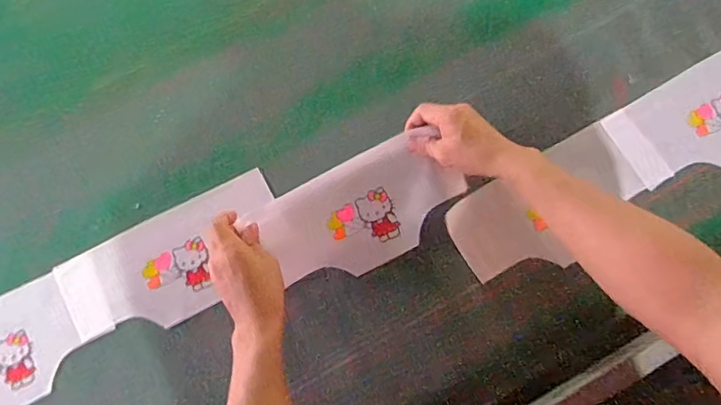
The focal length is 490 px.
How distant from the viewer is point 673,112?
2.173 ft

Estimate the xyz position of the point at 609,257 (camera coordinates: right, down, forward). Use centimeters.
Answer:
(23.3, 5.2, 45.7)

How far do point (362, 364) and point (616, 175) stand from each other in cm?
41.3

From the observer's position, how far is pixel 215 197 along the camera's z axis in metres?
0.633

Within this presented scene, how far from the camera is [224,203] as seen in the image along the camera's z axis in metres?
0.627

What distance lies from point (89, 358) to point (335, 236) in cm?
34.1

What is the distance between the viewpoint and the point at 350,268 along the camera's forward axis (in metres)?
0.600

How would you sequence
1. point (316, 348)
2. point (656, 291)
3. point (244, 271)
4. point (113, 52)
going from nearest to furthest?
point (656, 291), point (244, 271), point (316, 348), point (113, 52)

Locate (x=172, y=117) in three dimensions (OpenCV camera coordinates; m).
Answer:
(-0.338, -0.154, 0.877)

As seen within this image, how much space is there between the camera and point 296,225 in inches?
24.07

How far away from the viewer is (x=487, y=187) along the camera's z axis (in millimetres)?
607

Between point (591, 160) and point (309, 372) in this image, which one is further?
point (591, 160)

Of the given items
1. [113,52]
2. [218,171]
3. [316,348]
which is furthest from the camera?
[218,171]

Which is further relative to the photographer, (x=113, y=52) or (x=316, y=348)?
(x=113, y=52)

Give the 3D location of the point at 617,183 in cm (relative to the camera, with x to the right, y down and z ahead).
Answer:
(34.4, -2.5, 65.2)

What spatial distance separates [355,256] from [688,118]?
0.482 metres

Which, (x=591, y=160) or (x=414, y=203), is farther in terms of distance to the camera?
(x=591, y=160)

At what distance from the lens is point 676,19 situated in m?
0.643

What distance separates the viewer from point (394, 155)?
1.967 feet

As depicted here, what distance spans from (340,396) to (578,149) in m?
0.460

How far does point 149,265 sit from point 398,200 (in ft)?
1.069

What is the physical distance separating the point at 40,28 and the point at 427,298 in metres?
0.717

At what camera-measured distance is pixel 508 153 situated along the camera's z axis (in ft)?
1.742
